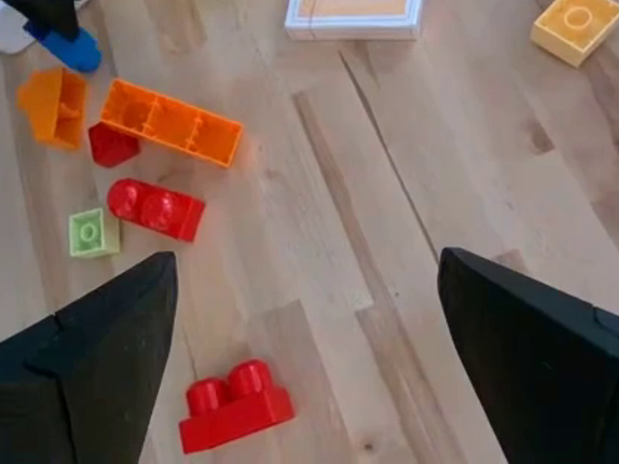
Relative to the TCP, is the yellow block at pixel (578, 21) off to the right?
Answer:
yes
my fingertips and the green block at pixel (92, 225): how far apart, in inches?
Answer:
Approximately 11.5 in.
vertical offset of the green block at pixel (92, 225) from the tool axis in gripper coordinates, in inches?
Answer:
Shift 3.6 in down.
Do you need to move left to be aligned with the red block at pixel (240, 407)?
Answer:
yes
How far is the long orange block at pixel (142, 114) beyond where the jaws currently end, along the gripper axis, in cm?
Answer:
Close to 24.7 cm.
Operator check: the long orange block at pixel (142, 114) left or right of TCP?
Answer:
Should be left.
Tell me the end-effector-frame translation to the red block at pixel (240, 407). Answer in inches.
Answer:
It's 1.2 in left, 6.2 in down and 4.8 in forward in the gripper's frame.
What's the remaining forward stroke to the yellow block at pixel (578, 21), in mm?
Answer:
About 186 mm.
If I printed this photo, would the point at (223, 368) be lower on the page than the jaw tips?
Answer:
Yes.
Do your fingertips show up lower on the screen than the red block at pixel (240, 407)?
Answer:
No.
